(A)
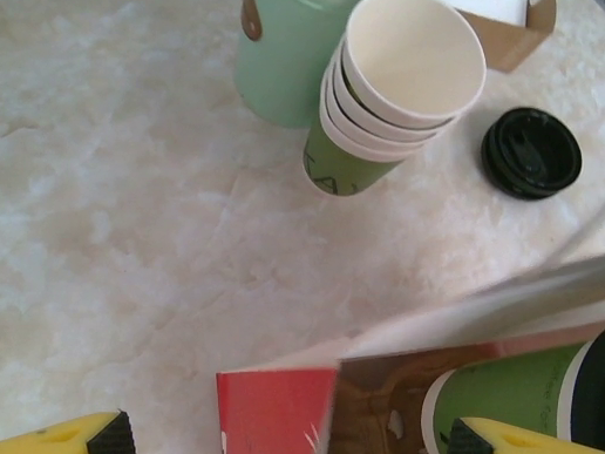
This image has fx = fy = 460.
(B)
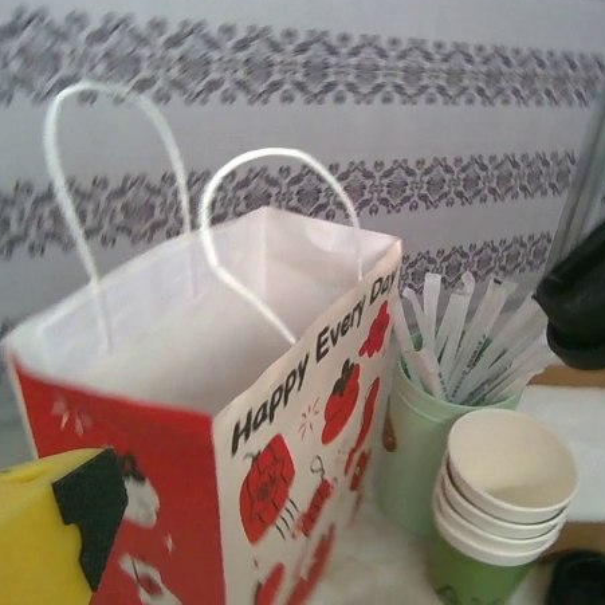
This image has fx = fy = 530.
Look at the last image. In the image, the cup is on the right.
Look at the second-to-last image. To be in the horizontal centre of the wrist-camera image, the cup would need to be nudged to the left.
